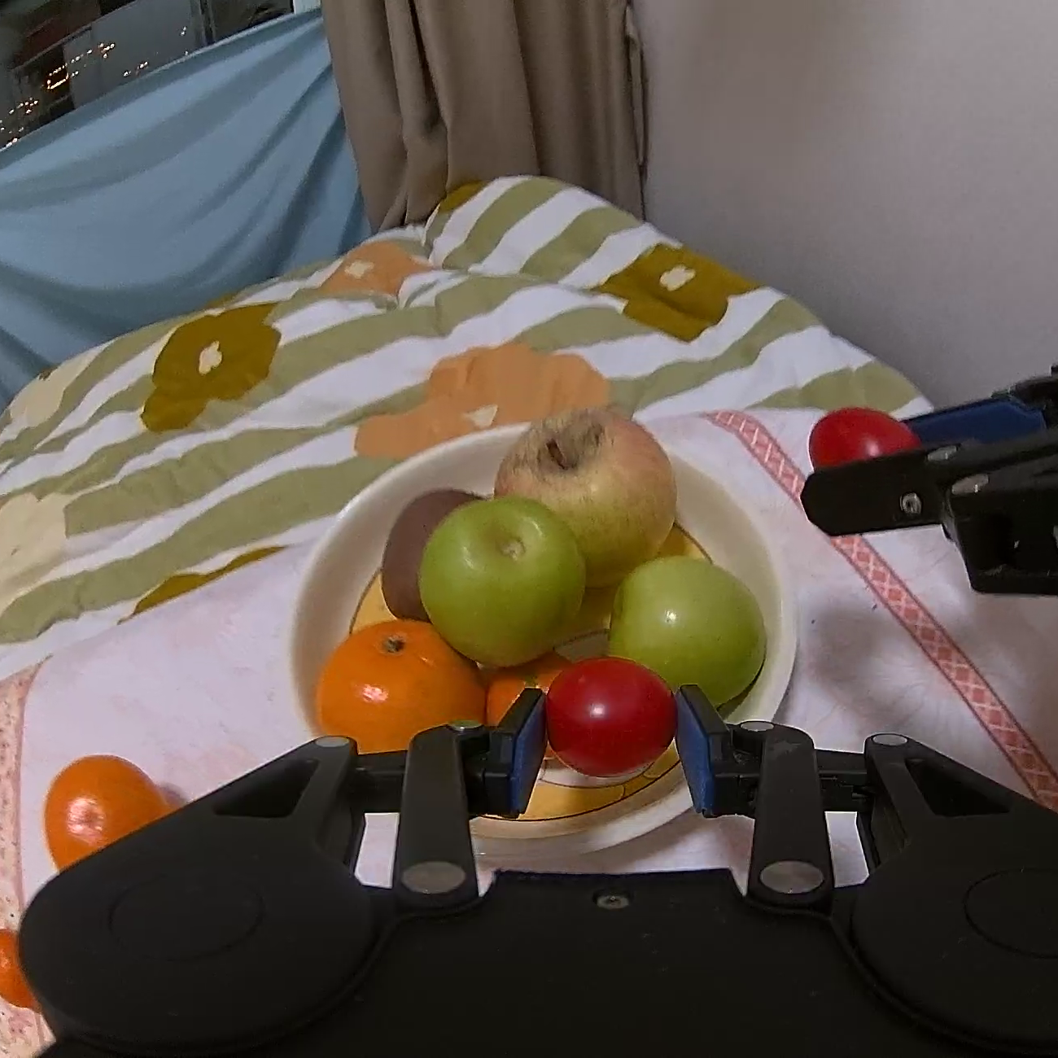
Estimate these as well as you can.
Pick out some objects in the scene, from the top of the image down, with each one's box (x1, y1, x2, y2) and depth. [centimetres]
1. beige curtain: [322, 0, 645, 230]; 83.0 cm
2. brown round fruit: [494, 408, 676, 588]; 22.0 cm
3. white bowl: [289, 425, 797, 856]; 24.7 cm
4. brown round fruit: [381, 488, 480, 621]; 23.8 cm
5. green apple: [418, 496, 585, 667]; 17.9 cm
6. green apple: [608, 556, 767, 708]; 19.5 cm
7. orange fruit: [316, 619, 485, 753]; 18.2 cm
8. orange fruit: [486, 652, 570, 727]; 19.9 cm

